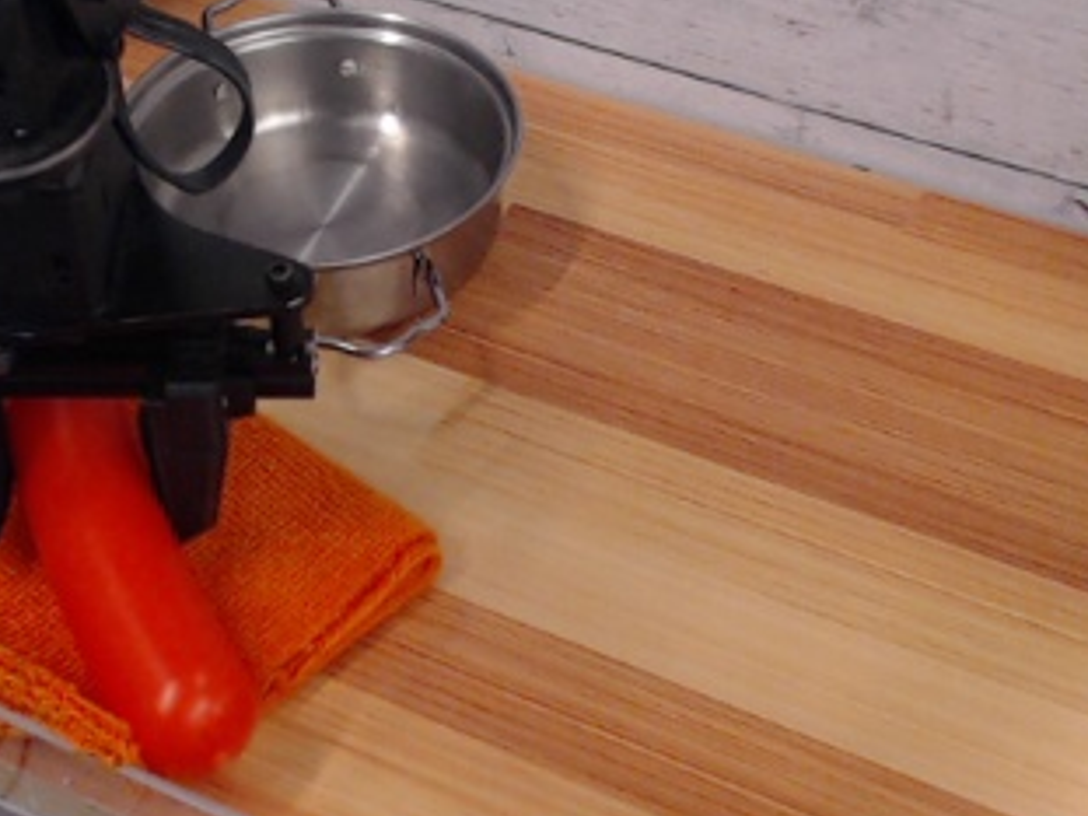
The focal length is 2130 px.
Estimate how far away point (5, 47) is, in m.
0.346
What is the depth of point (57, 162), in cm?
36.1
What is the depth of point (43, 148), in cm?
36.0
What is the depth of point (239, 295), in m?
0.400
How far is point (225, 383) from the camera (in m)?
0.406
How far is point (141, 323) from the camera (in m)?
0.397
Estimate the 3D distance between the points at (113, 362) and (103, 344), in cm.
0.5
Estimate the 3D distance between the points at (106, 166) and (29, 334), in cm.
3.4
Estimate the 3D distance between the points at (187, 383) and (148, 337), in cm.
1.8
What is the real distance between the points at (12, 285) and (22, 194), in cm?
2.3
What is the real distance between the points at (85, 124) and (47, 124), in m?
0.008
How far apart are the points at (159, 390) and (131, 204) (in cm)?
3.8
